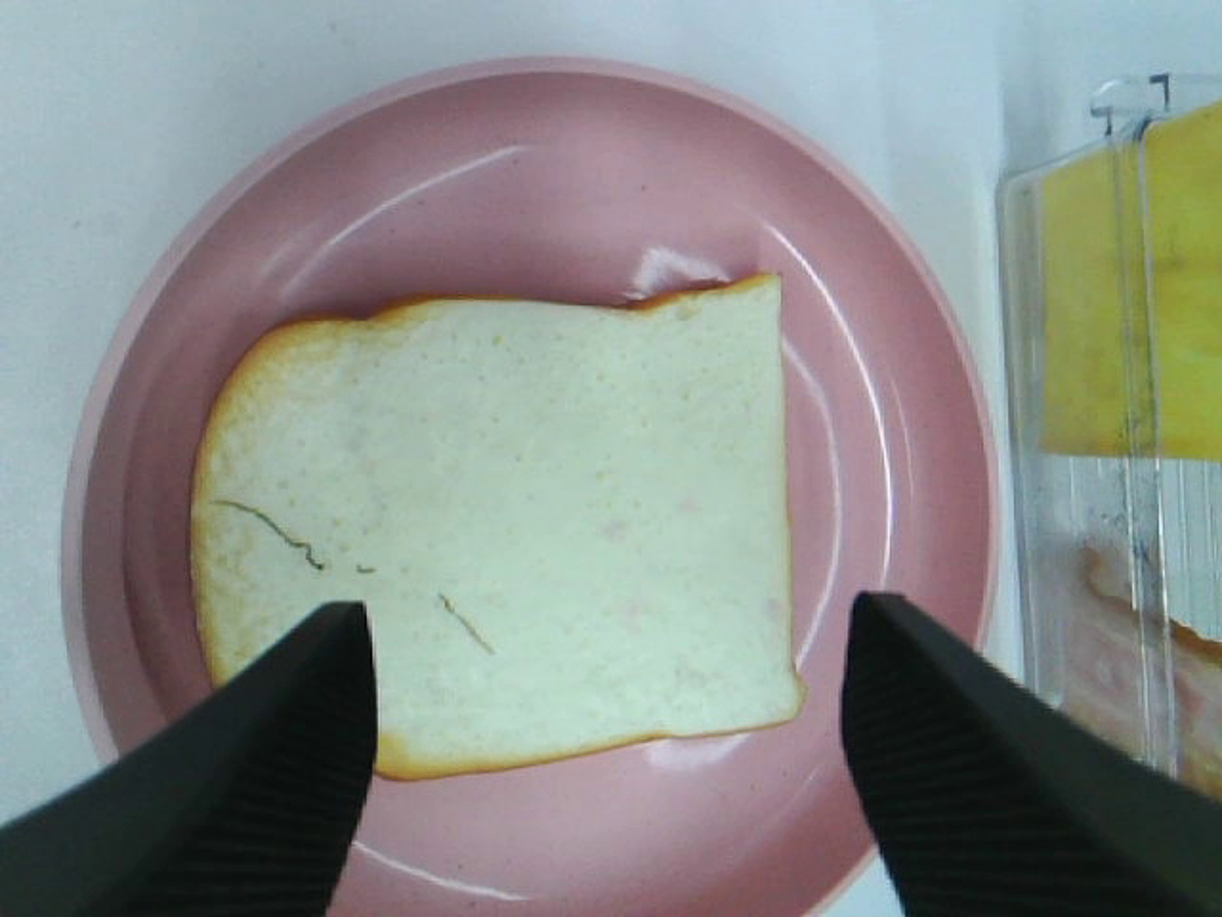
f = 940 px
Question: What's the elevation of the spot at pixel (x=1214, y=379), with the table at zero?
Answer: 6.7 cm

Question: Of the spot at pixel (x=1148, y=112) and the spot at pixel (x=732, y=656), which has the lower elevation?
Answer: the spot at pixel (x=732, y=656)

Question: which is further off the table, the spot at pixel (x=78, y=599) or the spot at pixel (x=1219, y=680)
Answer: the spot at pixel (x=1219, y=680)

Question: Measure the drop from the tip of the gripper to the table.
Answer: 11.0 cm

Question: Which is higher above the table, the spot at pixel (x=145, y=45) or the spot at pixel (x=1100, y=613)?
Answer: the spot at pixel (x=1100, y=613)

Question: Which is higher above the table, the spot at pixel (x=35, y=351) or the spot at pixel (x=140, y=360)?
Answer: the spot at pixel (x=140, y=360)

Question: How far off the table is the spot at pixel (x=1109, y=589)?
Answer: 3.5 cm

